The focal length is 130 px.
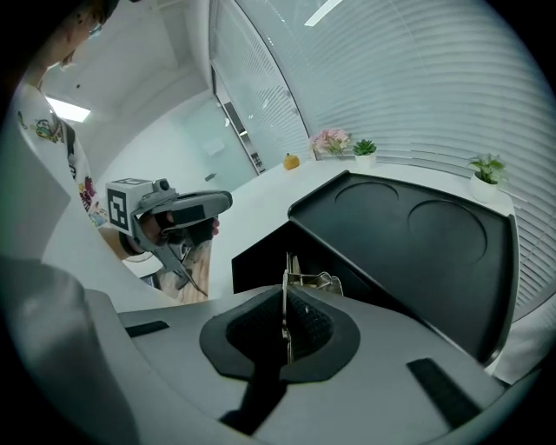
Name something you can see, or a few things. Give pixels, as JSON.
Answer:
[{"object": "container", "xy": [409, 234]}]

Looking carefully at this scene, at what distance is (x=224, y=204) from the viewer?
165mm

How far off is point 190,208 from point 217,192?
4.2cm

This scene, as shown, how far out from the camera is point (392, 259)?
0.288 ft

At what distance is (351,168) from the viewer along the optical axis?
0.402 meters

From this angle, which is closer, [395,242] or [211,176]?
[395,242]

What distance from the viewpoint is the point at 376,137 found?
0.316 m

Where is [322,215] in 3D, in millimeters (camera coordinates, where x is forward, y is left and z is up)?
(163, -53, 7)

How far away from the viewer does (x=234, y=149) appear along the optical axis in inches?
86.41

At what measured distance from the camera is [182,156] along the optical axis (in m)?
1.818

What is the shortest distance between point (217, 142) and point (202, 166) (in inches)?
20.10

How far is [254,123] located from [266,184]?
0.893 m

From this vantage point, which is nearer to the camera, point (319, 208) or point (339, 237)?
point (339, 237)

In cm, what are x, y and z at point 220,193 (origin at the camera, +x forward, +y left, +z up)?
(16.4, 8.2, 3.7)

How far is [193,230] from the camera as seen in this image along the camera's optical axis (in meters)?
0.190

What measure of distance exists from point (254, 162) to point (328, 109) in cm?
231.2

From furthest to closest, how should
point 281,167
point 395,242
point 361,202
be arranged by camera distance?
point 281,167 → point 361,202 → point 395,242

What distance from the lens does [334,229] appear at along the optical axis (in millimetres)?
140
